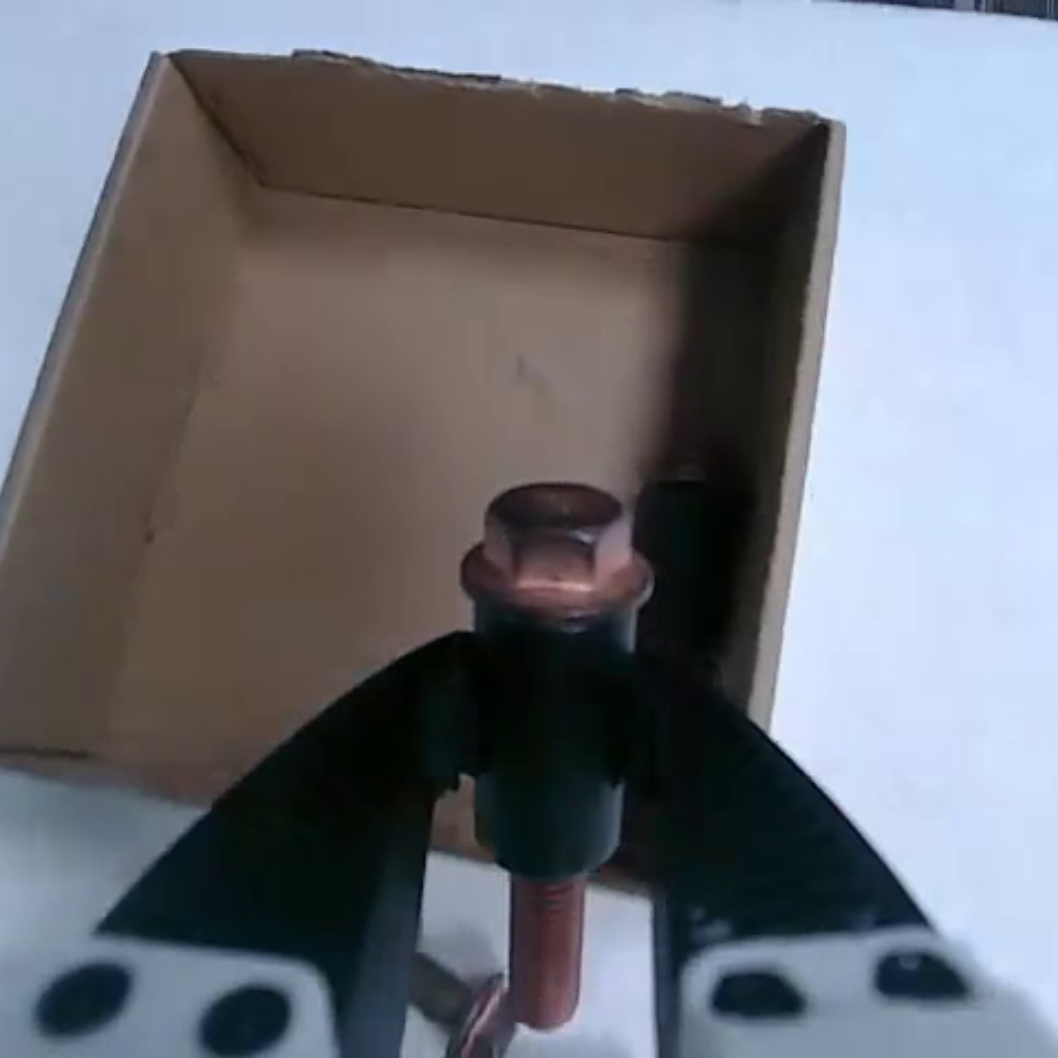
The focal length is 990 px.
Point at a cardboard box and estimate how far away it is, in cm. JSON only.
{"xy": [375, 296], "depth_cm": 25.8}
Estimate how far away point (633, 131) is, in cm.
21.9
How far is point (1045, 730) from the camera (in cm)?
21.7
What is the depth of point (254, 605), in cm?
23.8
